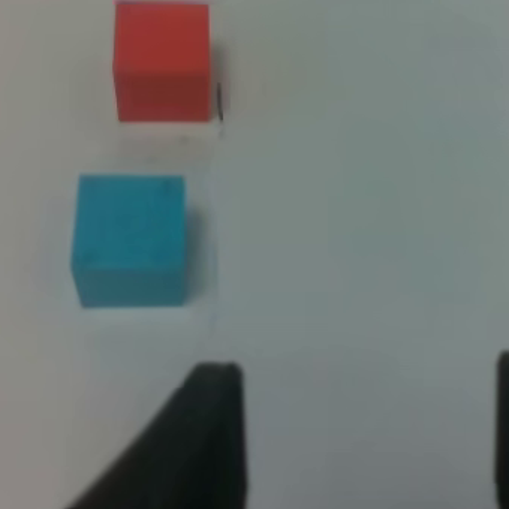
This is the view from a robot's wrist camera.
<question>Which is closer to the hand's fingertips, the red cube at (163, 38) or the cyan-blue cube at (129, 217)? Answer in JSON.</question>
<answer>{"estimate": "cyan-blue cube"}</answer>
